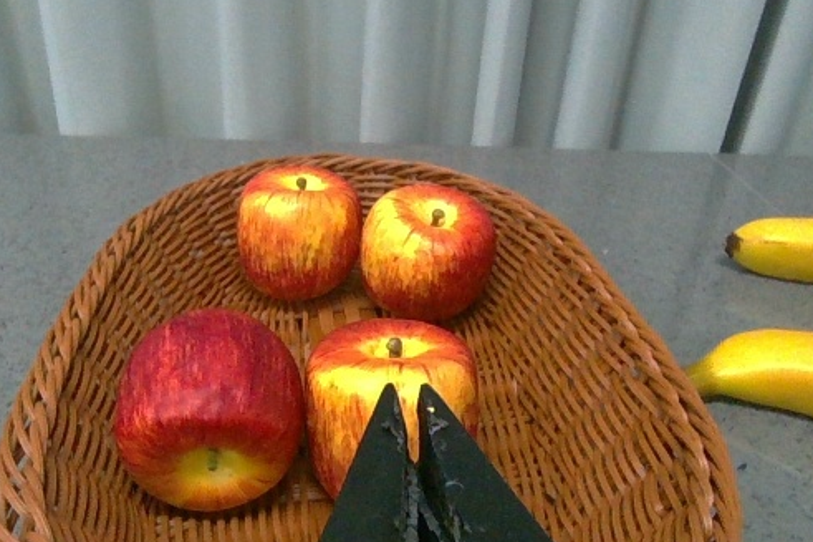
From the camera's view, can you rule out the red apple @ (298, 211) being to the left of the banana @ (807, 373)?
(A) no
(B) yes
A
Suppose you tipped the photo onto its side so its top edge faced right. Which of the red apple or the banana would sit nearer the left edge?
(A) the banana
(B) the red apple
A
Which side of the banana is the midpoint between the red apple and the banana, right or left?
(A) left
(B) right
A
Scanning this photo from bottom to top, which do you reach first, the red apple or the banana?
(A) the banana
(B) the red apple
A
